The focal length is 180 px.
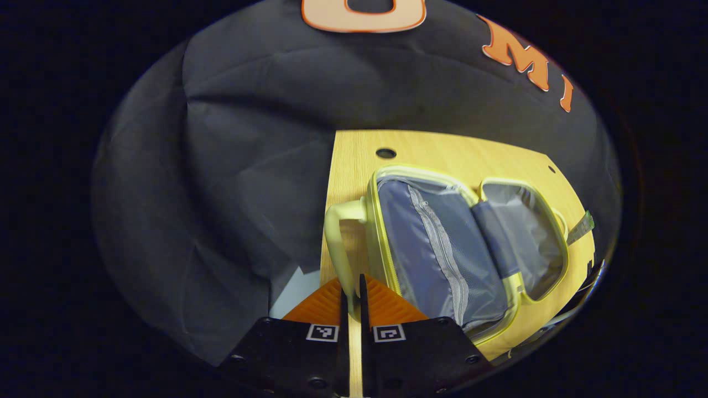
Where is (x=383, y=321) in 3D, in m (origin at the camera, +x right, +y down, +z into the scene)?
(0.015, 0.067, 0.067)

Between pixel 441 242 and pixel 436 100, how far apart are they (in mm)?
463

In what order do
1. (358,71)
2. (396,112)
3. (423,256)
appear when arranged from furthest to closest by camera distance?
1. (396,112)
2. (358,71)
3. (423,256)

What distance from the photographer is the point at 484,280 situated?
153 mm

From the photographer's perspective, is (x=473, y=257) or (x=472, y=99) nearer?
(x=473, y=257)

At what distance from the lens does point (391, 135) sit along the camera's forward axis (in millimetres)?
423

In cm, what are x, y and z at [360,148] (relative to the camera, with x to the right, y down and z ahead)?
(1.6, -13.7, 38.0)

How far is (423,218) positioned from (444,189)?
0.080m

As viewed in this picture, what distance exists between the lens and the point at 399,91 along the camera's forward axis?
0.379 meters

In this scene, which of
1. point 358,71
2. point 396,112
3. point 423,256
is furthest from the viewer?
point 396,112

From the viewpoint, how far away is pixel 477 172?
0.322 metres

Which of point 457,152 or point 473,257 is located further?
point 457,152

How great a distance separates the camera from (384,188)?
0.214 m

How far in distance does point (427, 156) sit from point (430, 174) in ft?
0.516

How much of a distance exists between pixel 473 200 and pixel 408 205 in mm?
123

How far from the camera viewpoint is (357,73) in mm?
329

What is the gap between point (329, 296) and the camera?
9.2 centimetres

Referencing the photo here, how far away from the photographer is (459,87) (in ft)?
1.084

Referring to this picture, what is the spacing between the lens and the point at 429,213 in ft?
0.690

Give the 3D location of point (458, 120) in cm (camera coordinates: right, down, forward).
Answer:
(34.3, -30.2, 44.5)

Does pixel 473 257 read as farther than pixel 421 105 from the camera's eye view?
No

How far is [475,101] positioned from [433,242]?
1.747 ft

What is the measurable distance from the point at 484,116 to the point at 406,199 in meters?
0.534
